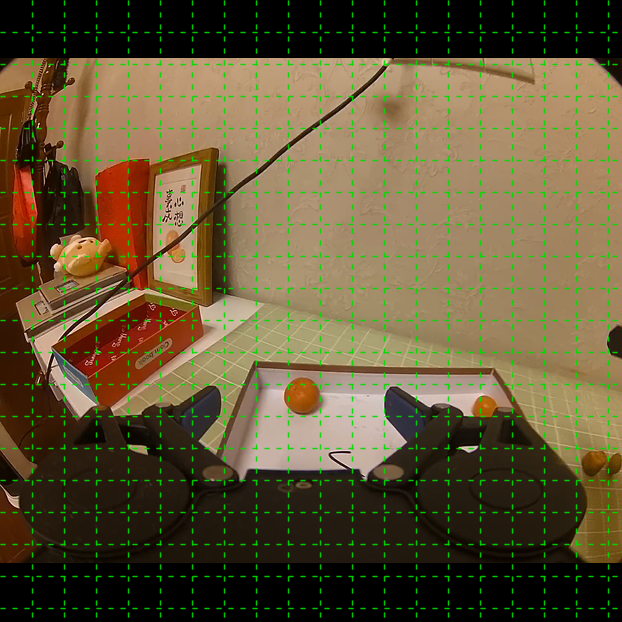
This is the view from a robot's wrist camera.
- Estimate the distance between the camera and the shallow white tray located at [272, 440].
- I'd estimate 30.6 centimetres.
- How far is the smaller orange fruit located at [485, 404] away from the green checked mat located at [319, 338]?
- Somewhere around 28.5 centimetres.
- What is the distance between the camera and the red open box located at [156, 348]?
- Close to 40.3 centimetres.
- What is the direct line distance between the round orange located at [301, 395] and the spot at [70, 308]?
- Looks like 64.7 centimetres.
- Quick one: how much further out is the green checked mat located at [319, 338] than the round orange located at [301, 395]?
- Something like 16.1 centimetres.
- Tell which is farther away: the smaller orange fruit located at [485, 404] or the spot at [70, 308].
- The spot at [70, 308] sits farther back.
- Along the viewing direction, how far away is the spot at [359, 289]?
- Around 53.3 centimetres.
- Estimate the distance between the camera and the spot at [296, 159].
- Maybe 47.9 centimetres.
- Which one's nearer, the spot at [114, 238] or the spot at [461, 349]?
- The spot at [461, 349], I think.
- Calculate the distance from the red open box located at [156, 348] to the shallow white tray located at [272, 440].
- Around 23.5 centimetres, point to point.
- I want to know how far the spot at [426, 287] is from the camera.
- Roughly 46.9 centimetres from the viewpoint.
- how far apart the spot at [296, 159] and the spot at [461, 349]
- Approximately 46.3 centimetres.
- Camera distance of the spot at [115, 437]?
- Roughly 6.6 centimetres.
